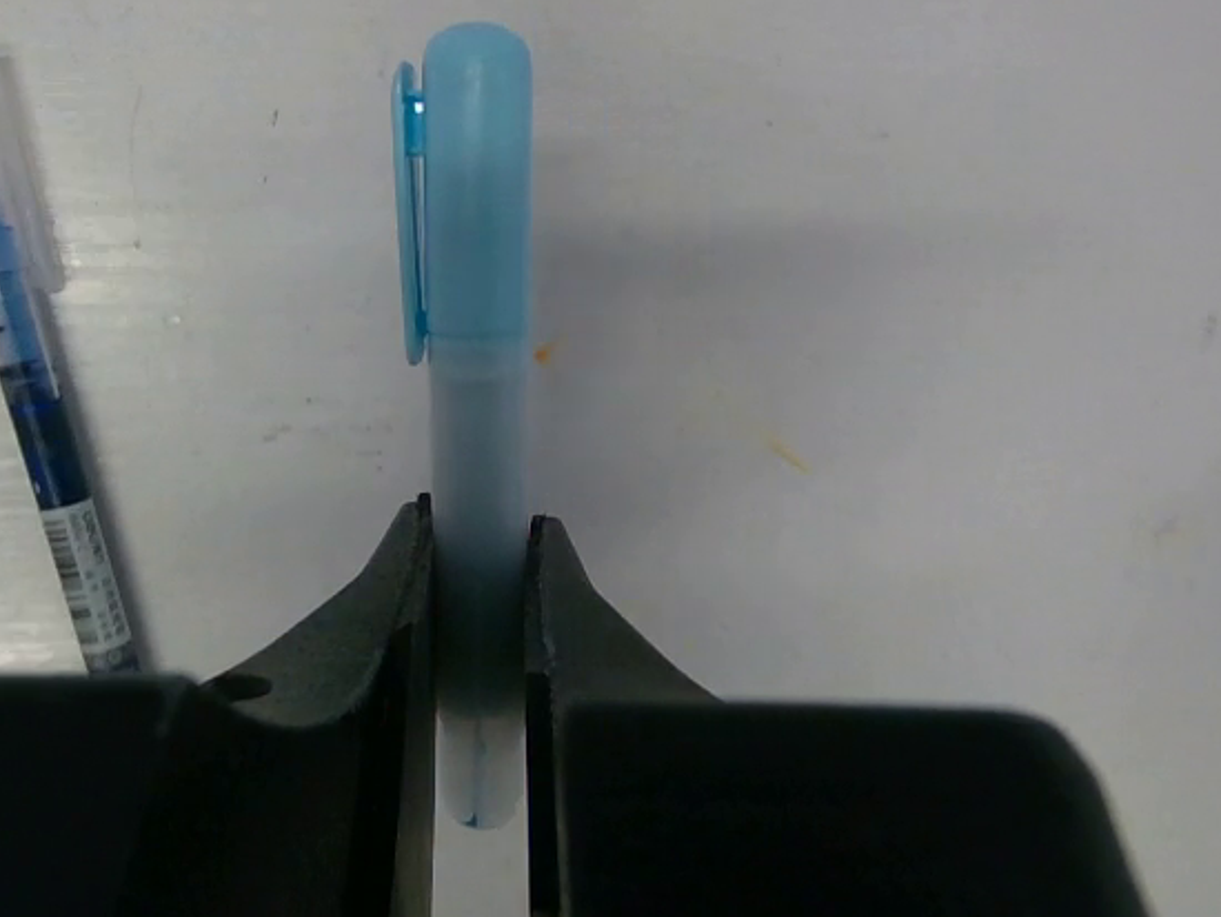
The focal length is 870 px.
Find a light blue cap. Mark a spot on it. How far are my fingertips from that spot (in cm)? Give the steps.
Where the fingertips would meet: pixel (495, 531), depth ≈ 14.9 cm
Light blue cap: pixel (460, 127), depth ≈ 10.7 cm
Forward = object depth - fingertip depth = 10.7 - 14.9 = -4.2 cm
Right of the fingertips ≈ -0.3 cm
Down from the fingertips ≈ -5.5 cm
Straight-line distance = √(forward² + right² + down²) = √((-4.2)² + (-0.3)² + (-5.5)²) = 6.9 cm
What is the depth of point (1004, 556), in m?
0.249
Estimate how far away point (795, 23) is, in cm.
20.6
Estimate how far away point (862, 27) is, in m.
0.212
